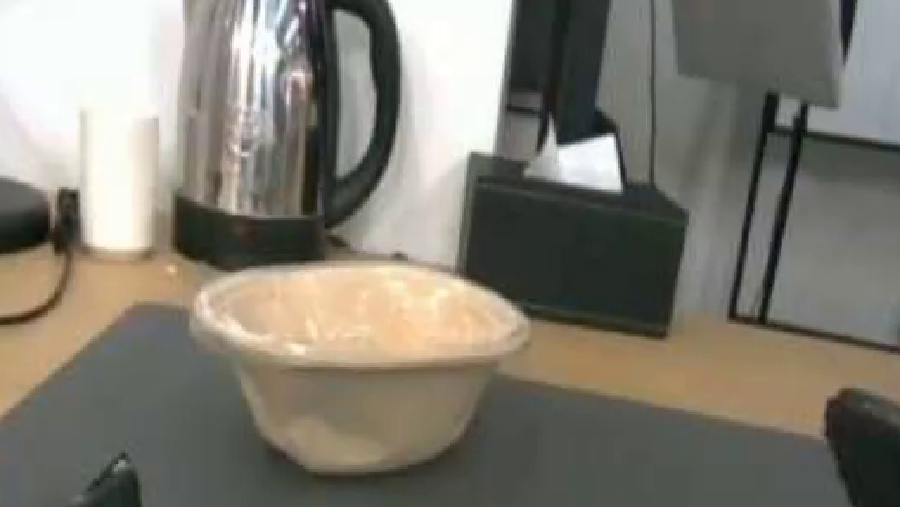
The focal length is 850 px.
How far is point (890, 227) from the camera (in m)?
2.855
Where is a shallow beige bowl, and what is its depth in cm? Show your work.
Location: (360, 364)
Opposite edges: (234, 374), (507, 359)
Span in the image = sqrt((507 - 234)^2 + (374 - 359)^2) = 273 px
True span: about 14.5 cm
Depth = focal length * true span / span in the image = 850 * 14.5 / 273 = 45.1 cm
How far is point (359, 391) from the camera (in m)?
0.430
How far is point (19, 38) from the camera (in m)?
0.908
